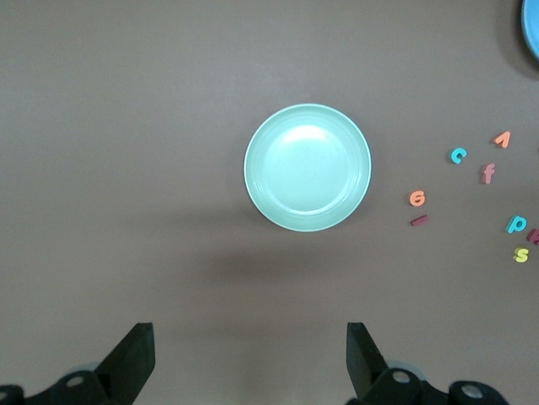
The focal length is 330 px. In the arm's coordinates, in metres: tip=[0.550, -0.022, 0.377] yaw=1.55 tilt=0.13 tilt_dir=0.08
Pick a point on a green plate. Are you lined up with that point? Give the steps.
Green plate: pixel (306, 167)
Going straight down, the gripper lands at: (262, 195)
Error right in the picture ~ 0.072 m
Error up in the picture ~ 0.042 m
Picture right, in the arm's axes = (cos(yaw), sin(yaw)) = (cos(1.55), sin(1.55)) = (0.021, 1.000)
Picture up, in the arm's axes = (-sin(yaw), cos(yaw)) = (-1.000, 0.021)
Move = error right * picture right + error up * picture up = 0.072 * (0.021, 1.000) + 0.042 * (-1.000, 0.021) = (-0.040, 0.073) m
New position = tip + move = (0.550, -0.022) + (-0.040, 0.073) = (0.510, 0.051) m
Distance to move = sqrt((-0.040)**2 + 0.073**2) = 0.083 m
Lined up (within 0.02 m)? 0.083 >= 0.02, so no
